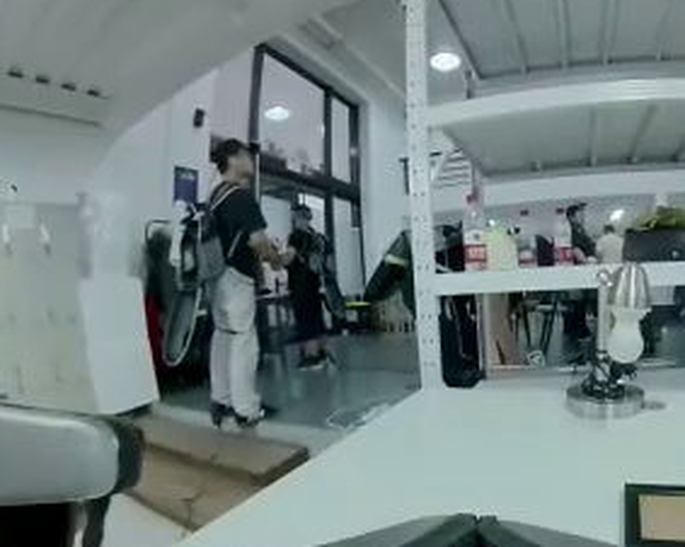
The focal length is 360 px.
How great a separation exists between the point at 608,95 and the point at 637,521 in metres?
0.76

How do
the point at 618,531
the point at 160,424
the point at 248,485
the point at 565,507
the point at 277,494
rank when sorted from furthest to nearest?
the point at 160,424
the point at 248,485
the point at 277,494
the point at 565,507
the point at 618,531

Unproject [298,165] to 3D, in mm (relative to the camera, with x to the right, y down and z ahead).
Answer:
(-647, -1507, 5392)

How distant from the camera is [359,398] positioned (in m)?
2.33

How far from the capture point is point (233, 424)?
2.27m

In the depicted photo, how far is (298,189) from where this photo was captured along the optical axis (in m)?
5.41

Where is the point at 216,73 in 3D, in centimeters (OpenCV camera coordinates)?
(-147.8, -216.8, 406.9)

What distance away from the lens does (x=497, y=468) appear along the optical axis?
1.219ft

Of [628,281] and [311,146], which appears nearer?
[628,281]

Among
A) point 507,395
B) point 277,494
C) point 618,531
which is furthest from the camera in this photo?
point 507,395

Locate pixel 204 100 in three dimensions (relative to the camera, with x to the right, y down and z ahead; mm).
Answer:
(-1514, -1793, 3931)

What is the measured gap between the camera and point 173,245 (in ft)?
10.60

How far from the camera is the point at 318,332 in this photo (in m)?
3.48

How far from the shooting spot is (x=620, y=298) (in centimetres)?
32.4

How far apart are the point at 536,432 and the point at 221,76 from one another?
197.38 inches

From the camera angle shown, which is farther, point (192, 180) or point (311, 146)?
point (311, 146)

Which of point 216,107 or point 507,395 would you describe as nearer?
point 507,395

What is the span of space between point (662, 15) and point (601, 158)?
495 mm

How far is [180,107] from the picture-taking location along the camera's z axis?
3691 millimetres

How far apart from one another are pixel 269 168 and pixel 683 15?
4.68 meters

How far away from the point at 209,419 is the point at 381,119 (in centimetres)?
523.4

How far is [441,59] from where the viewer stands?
5.14 m

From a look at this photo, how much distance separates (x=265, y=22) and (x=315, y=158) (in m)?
3.68
